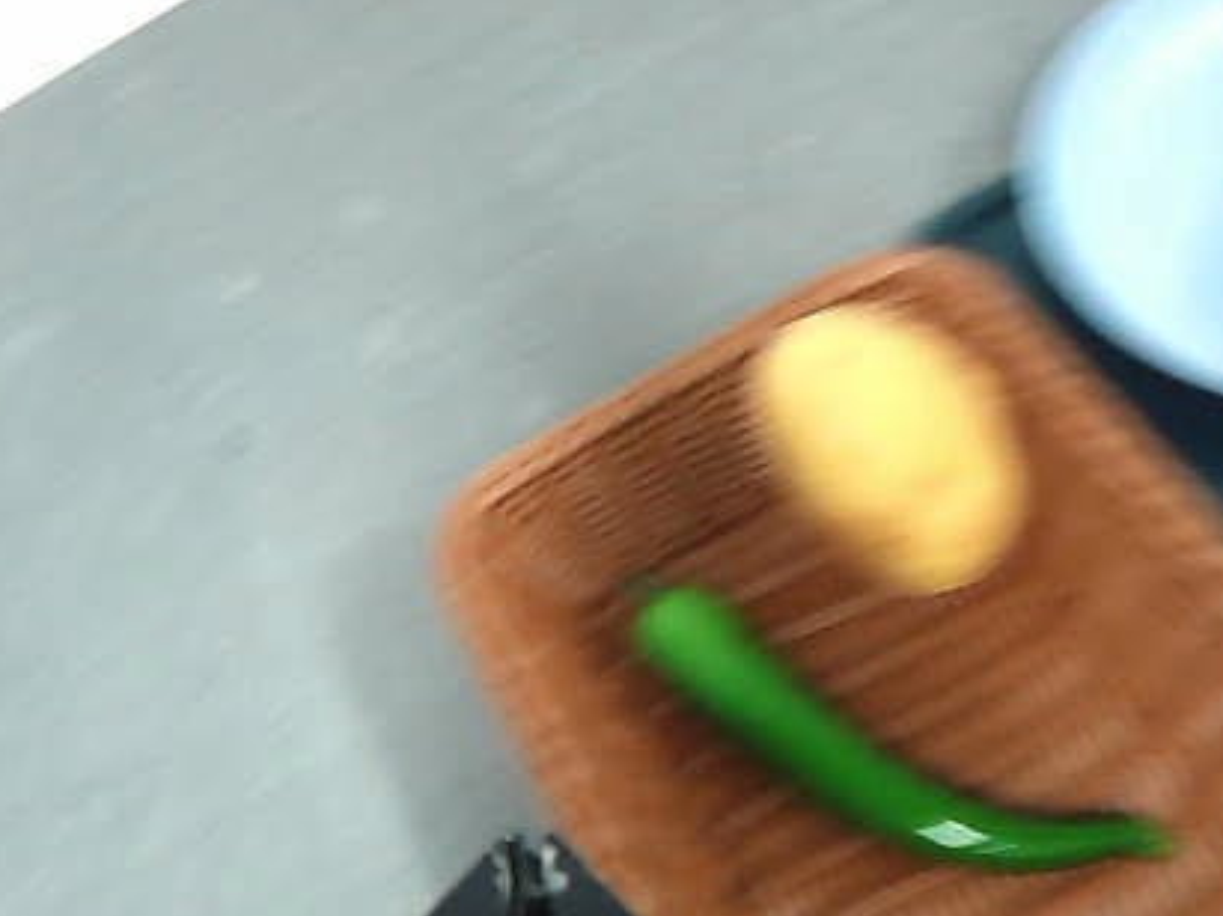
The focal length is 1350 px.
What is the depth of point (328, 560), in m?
0.53
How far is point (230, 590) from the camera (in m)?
0.54
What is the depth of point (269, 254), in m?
0.62
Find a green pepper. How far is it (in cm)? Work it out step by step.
Location: (688, 634)
Endpoints: (635, 630), (1078, 862)
Apparent size = √((1078 − 635)² + (862 − 630)²) = 500 px
Physical size ≈ 14.4 cm
Depth = focal length × physical size / apparent size = 1350 × 14.4 / 500 = 38.9 cm
